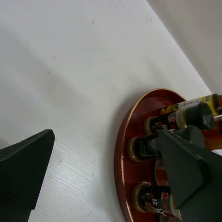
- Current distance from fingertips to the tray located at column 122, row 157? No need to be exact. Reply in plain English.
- The Euclidean distance from the gripper fingertips to the tray located at column 122, row 157 is 107 millimeters.
